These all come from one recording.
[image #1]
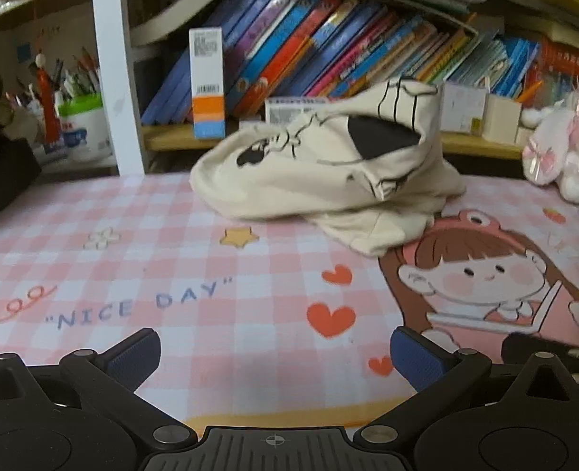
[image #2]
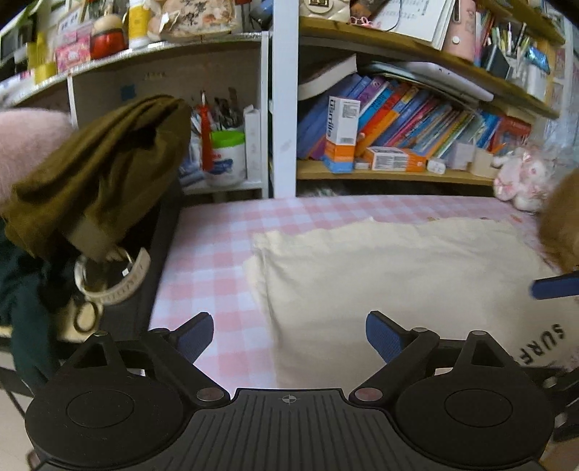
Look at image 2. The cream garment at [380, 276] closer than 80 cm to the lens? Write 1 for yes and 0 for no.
1

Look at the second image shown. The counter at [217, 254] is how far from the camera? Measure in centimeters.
35.6 cm.

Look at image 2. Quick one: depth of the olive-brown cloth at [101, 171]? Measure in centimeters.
23.1 cm.

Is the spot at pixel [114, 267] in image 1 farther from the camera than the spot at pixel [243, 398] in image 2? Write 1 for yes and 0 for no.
1

